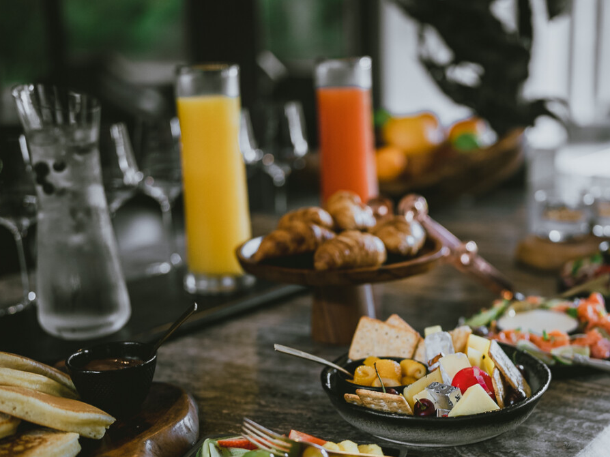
For the tall glass of orange juice at <212, 177>, the width is 7.3cm.
Judging from the image, the water carafe with ice at <71, 216> is about 25.5cm long.
The longest side of the tall glass of orange juice at <212, 177> is approximately 26.9cm.
In the depth comparison of the tall glass of orange juice at <212, 177> and the black ceramic bowl at <441, 425>, the closer one is the black ceramic bowl.
